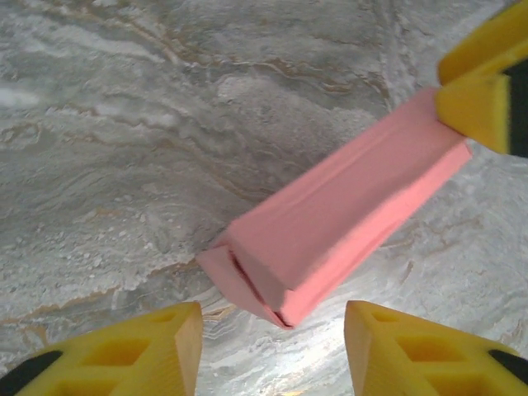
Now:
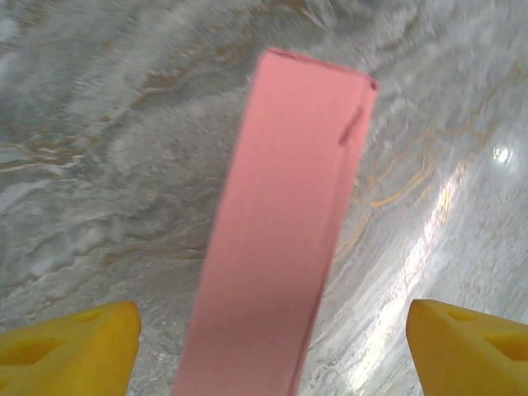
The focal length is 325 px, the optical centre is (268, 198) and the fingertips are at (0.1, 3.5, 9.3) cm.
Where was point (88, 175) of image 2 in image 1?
[194, 80]
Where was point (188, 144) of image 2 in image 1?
[275, 115]
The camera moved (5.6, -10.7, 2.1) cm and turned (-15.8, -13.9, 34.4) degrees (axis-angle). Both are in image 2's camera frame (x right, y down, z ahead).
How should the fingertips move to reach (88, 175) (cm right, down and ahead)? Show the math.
Match in image 1: (194, 80)
Lens distortion: small
Without the rotation = (194, 80) rotated by (15.8, 13.9, -34.4) degrees = (181, 27)
Disparity in y = 27 - 175 = -148 px
Pixels from centre = 27 - 198 = -171 px
Depth = (focal length * move down - pixels from centre * move ahead) / disparity = (325 * (-10.7) - (-171) * 2.1) / (-148) = (-3477.5 - (-359.1)) / (-148) = -3118.4 / (-148) = 21.1 cm
Right of the camera = (x - centre x) * depth / focal length = (88 - 268) * 21.1 / 325 = -11.7 cm
Down from the camera = (y - centre y) * depth / focal length = (175 - 198) * 21.1 / 325 = -1.5 cm
From the fingertips = (right, down, depth) - fingertips = (-11.7, -1.5, 21.1) - (0.1, 3.5, 9.3) = (-11.8, -5.0, 11.8) cm
Between the fingers? no
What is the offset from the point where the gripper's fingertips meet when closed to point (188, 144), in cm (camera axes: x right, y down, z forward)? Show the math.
Match in image 1: (275, 115)
Lens distortion: small
Without the rotation = (275, 115) rotated by (15.8, 13.9, -34.4) degrees = (272, 0)
Disparity in y = 0 - 144 = -144 px
Pixels from centre = 0 - 198 = -198 px
Depth = (focal length * move down - pixels from centre * move ahead) / disparity = (325 * (-10.7) - (-198) * 2.1) / (-144) = (-3477.5 - (-415.8)) / (-144) = -3061.7 / (-144) = 21.3 cm
Right of the camera = (x - centre x) * depth / focal length = (188 - 268) * 21.3 / 325 = -5.2 cm
Down from the camera = (y - centre y) * depth / focal length = (144 - 198) * 21.3 / 325 = -3.5 cm
From the fingertips = (right, down, depth) - fingertips = (-5.2, -3.5, 21.3) - (0.1, 3.5, 9.3) = (-5.3, -7.0, 12.0) cm
Between the fingers? no
